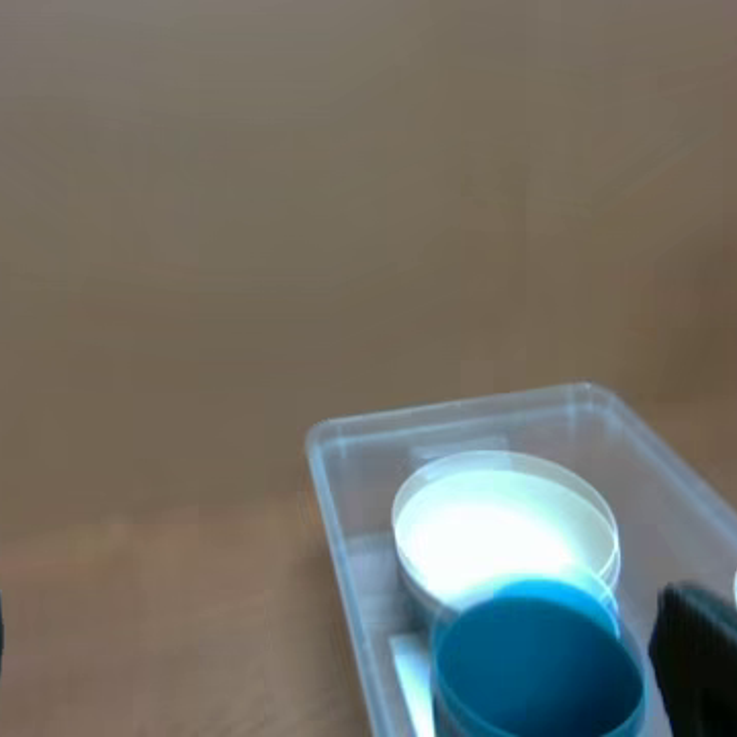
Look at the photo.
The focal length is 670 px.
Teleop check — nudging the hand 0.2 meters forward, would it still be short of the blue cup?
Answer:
No.
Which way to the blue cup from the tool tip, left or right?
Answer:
Right.
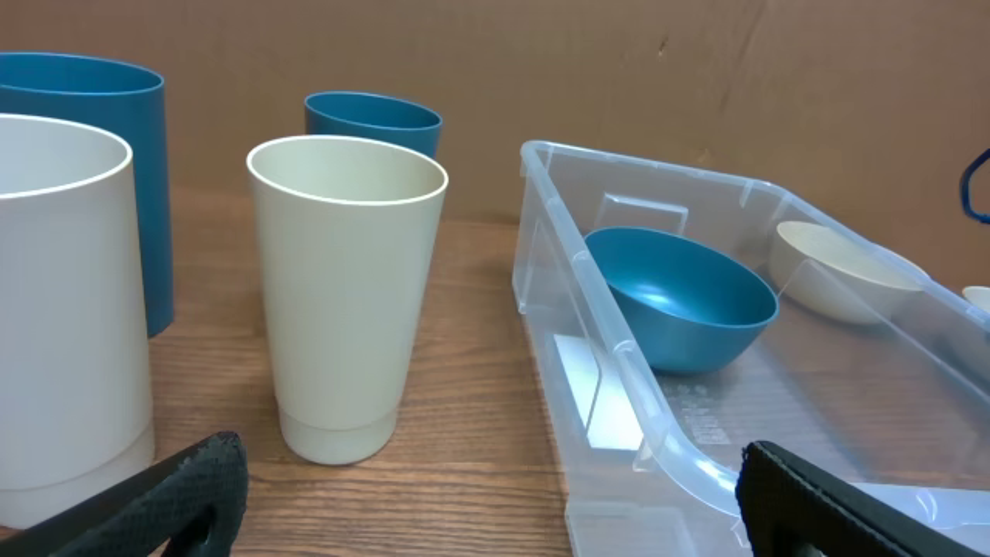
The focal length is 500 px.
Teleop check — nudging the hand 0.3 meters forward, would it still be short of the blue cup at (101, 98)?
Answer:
No.
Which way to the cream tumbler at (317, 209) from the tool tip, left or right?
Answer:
Left.
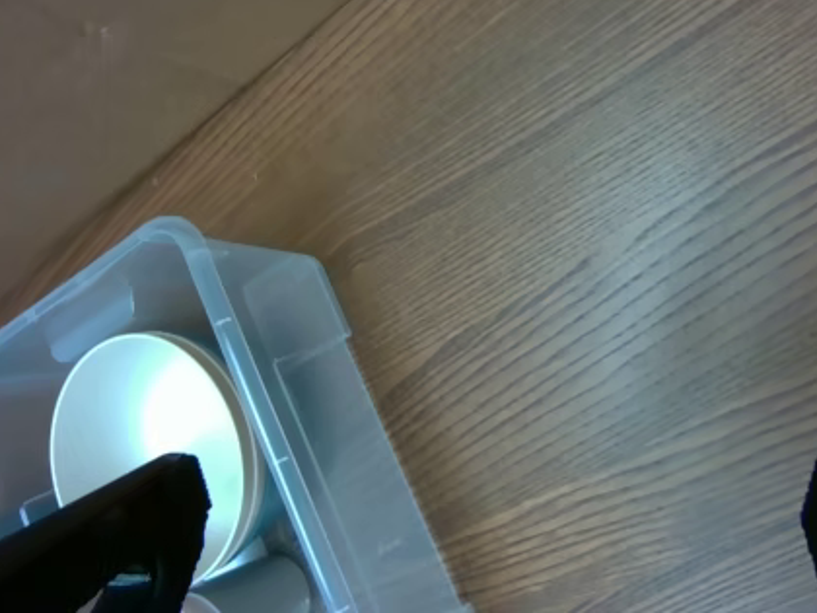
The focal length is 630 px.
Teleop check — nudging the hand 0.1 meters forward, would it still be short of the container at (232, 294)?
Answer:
Yes.
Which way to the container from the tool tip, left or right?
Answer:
Left.
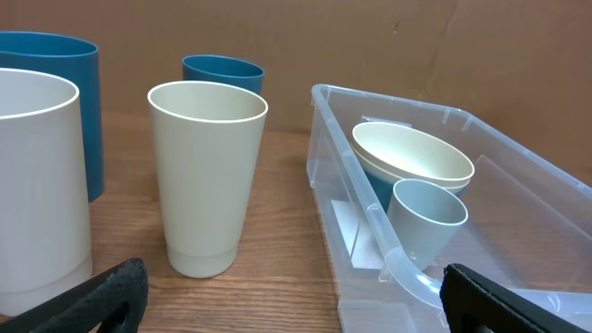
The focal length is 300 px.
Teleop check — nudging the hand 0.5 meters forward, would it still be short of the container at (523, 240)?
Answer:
No.
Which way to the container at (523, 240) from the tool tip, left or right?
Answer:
Right.
